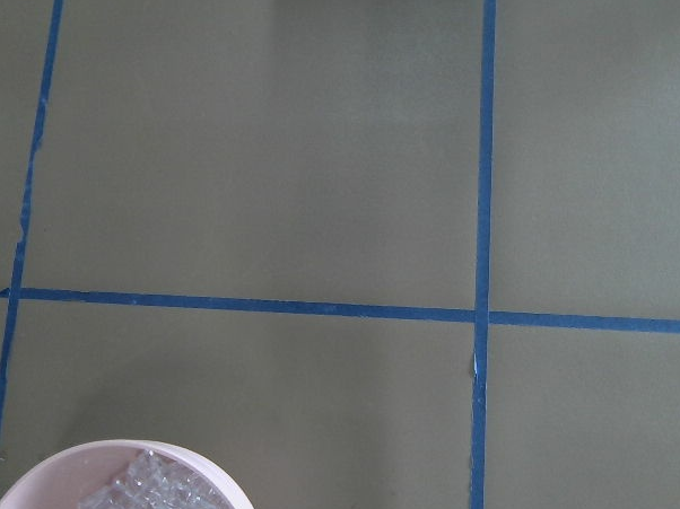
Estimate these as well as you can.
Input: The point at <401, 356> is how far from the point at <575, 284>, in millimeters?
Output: Around 147 mm.
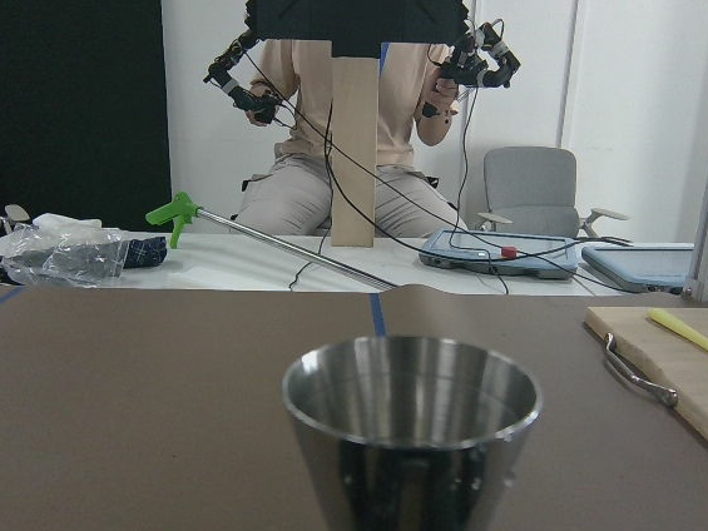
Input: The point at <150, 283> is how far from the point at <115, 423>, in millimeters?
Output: Around 632 mm.
